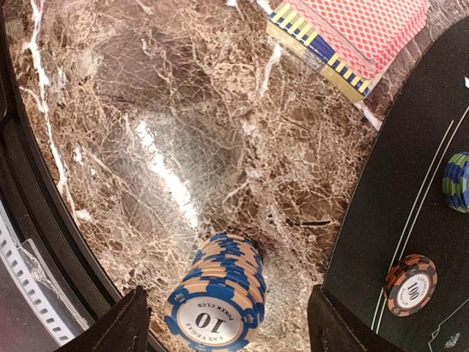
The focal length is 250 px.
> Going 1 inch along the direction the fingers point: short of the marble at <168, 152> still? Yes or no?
Yes.
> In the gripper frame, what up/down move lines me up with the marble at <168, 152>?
0.038 m up.
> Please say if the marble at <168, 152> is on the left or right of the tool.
Left.
